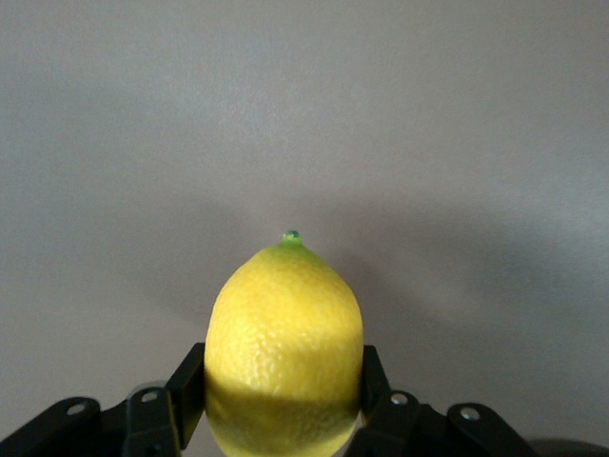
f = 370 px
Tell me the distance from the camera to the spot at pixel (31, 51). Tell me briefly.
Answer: Approximately 23.9 centimeters.
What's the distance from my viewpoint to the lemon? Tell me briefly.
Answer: Looks like 11.6 centimeters.
